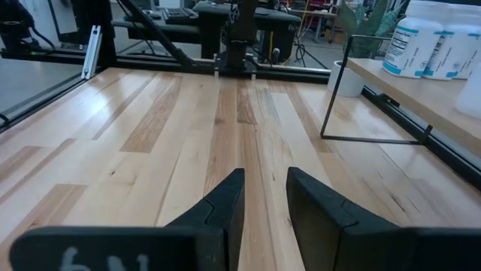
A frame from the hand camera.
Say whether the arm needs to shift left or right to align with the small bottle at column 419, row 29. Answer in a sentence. The small bottle at column 419, row 29 is positioned to the gripper's right.
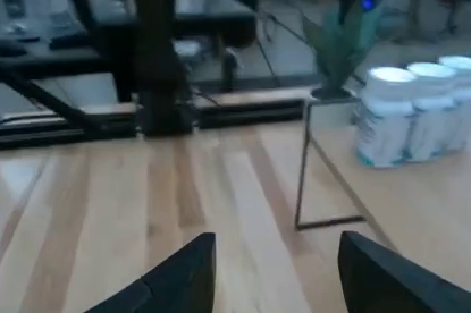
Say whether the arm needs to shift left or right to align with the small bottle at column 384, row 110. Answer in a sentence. The small bottle at column 384, row 110 is positioned to the gripper's right.
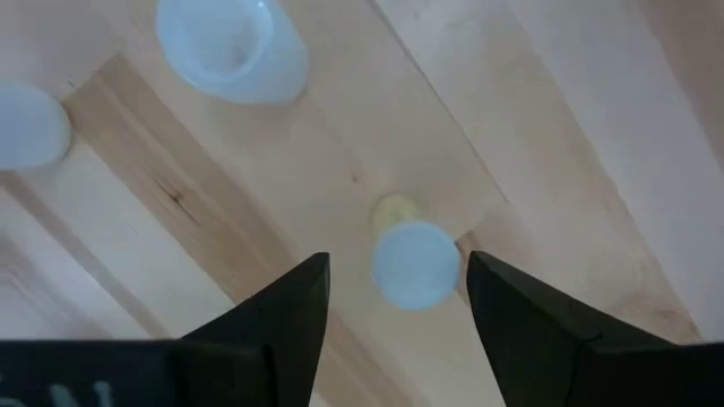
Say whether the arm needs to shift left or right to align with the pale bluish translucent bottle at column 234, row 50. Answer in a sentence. The pale bluish translucent bottle at column 234, row 50 is positioned to the gripper's left.
